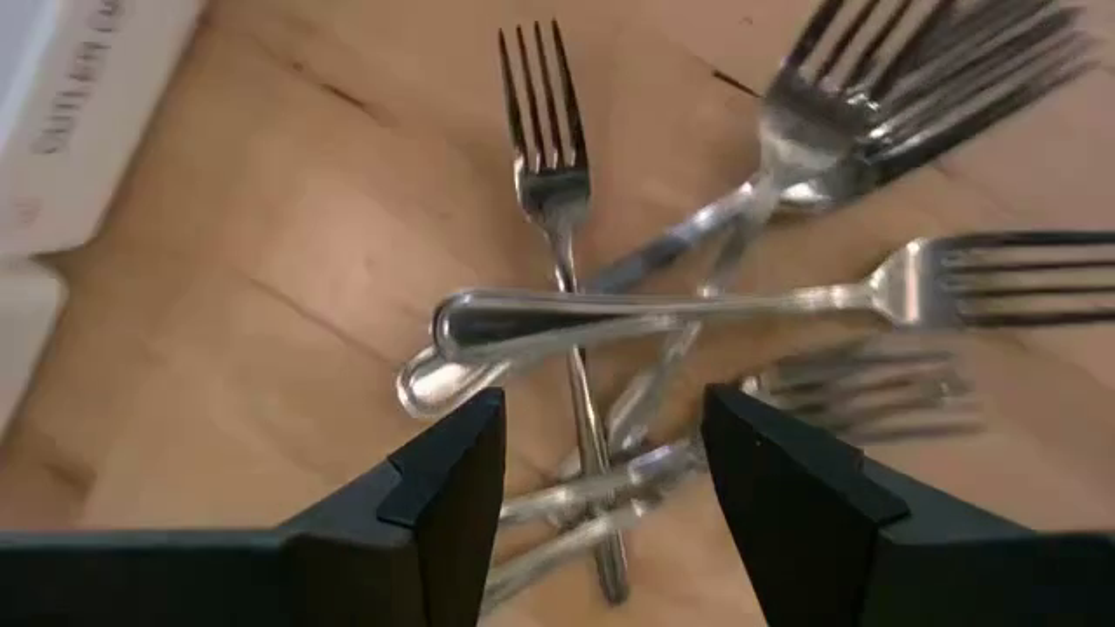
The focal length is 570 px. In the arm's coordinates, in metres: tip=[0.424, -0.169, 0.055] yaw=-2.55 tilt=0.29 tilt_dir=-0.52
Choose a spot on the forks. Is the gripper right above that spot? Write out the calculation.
Forks: pixel (699, 314)
Spot straight below the gripper: (618, 357)
Gap right in the picture ≈ 0.023 m
Gap up in the picture ≈ 0.014 m
Picture right, in the arm's axes = (cos(yaw), sin(yaw)) = (cos(-2.55), sin(-2.55)) = (-0.830, -0.558)
Picture up, in the arm's axes = (-sin(yaw), cos(yaw)) = (0.558, -0.830)
Move = gap right × picture right + gap up × picture up = 0.023 × (-0.830, -0.558) + 0.014 × (0.558, -0.830) = (-0.011, -0.024) m
New position = tip + move = (0.424, -0.169) + (-0.011, -0.024) = (0.413, -0.193) m
Distance to move = √((-0.011)² + (-0.024)²) = 0.026 m
Lined up (within 0.02 m)? 0.026 ≥ 0.02, so no
